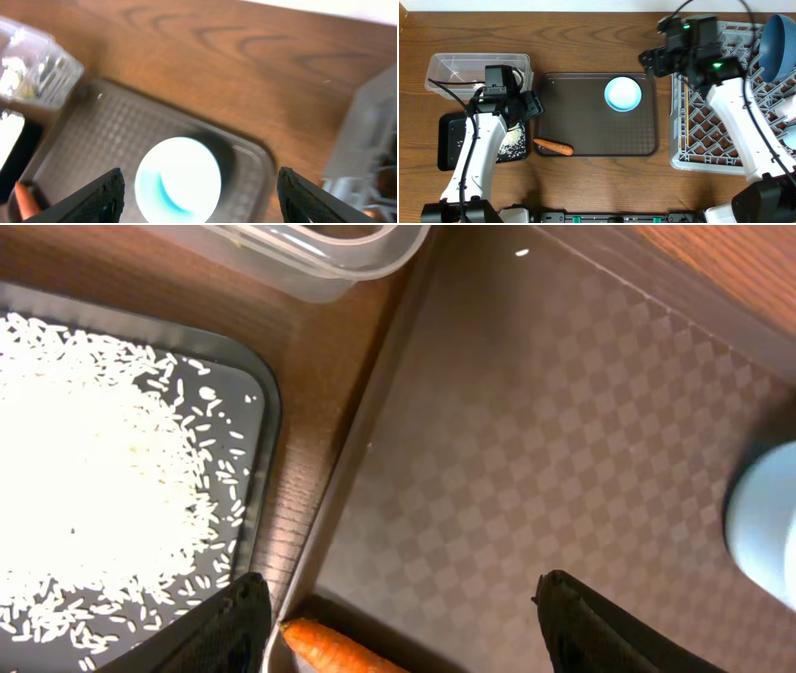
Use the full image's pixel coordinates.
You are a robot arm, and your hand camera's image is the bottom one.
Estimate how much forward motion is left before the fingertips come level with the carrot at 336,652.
5.6 cm
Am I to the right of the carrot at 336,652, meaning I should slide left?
yes
